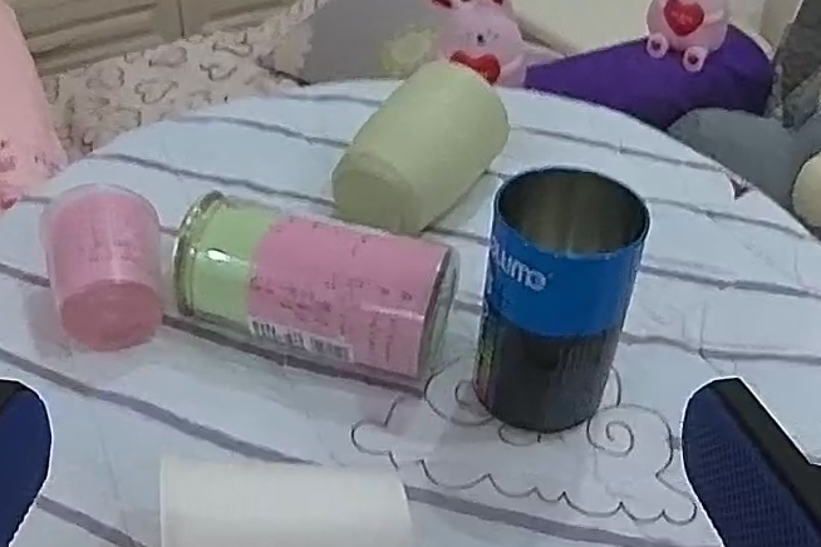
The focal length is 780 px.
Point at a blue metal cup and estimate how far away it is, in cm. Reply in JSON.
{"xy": [558, 300], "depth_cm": 29.4}
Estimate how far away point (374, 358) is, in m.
0.351
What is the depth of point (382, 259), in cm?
35.5
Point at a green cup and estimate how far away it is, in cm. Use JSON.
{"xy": [423, 149], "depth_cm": 44.5}
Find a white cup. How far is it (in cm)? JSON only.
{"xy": [285, 541], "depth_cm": 23.2}
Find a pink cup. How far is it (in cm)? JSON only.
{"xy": [103, 269], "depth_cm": 36.7}
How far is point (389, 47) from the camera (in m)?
1.343
